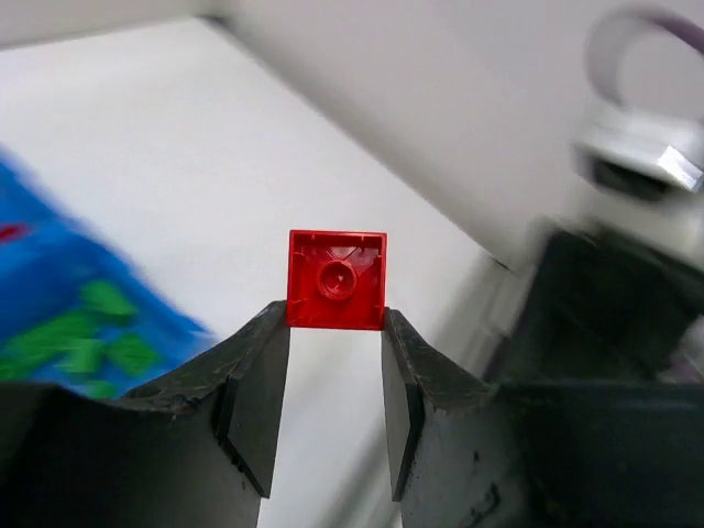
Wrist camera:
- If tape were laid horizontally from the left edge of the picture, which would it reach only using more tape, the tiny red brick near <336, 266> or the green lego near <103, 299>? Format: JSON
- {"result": "the tiny red brick"}
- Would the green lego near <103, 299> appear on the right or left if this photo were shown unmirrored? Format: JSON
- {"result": "left"}
